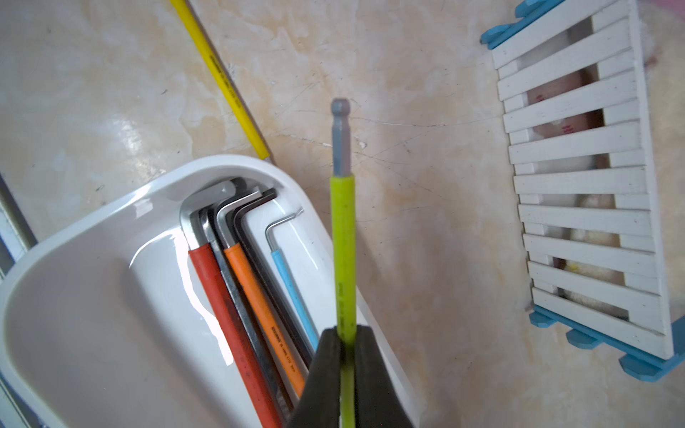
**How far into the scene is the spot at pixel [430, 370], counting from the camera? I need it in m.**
0.258m

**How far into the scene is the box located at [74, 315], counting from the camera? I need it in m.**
0.147m

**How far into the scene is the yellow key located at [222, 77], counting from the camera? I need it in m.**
0.184m

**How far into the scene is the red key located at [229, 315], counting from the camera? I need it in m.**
0.183m

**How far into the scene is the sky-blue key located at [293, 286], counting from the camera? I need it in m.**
0.207m

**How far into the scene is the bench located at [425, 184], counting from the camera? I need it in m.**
0.243m

